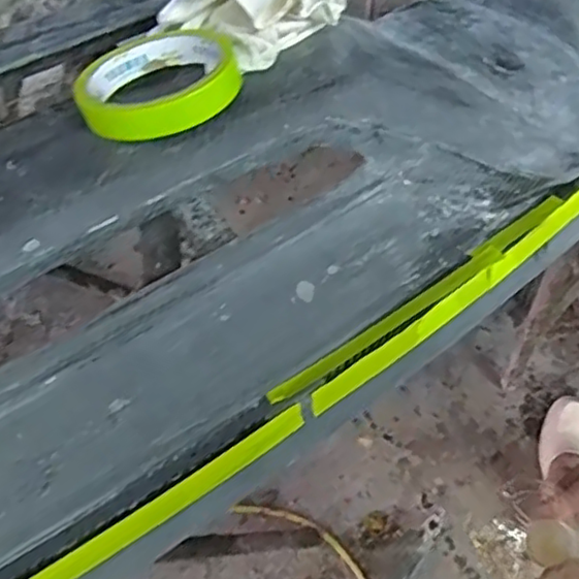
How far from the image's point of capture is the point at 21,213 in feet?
1.102

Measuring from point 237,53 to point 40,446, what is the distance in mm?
248

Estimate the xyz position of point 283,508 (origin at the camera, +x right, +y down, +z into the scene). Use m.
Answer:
(-0.009, 0.345, 1.068)

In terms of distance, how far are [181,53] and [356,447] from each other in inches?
32.88

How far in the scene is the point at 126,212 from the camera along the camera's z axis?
35.3 centimetres

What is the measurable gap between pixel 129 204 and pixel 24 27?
17.0cm

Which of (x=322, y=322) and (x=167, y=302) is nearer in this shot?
(x=167, y=302)

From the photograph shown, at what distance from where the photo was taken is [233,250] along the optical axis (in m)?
0.381

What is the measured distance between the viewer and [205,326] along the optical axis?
1.261ft

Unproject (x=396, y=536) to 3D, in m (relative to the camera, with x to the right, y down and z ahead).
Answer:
(0.167, 0.381, 1.041)

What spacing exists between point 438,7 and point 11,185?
1.238ft

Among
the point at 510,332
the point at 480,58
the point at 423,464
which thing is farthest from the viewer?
the point at 510,332

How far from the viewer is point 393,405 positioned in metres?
1.150

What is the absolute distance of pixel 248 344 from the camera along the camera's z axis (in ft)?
1.297

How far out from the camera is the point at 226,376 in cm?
39.2

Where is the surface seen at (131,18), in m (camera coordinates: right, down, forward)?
(-0.103, -0.178, 0.435)

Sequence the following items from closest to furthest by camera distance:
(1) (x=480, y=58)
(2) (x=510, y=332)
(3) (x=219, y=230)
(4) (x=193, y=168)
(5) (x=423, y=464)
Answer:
(4) (x=193, y=168), (3) (x=219, y=230), (1) (x=480, y=58), (5) (x=423, y=464), (2) (x=510, y=332)

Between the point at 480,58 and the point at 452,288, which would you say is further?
the point at 480,58

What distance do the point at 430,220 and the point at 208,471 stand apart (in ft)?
0.706

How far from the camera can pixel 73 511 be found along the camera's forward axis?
366 millimetres

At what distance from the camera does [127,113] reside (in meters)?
0.364

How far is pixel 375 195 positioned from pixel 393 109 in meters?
0.055

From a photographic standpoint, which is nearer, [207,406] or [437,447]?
[207,406]
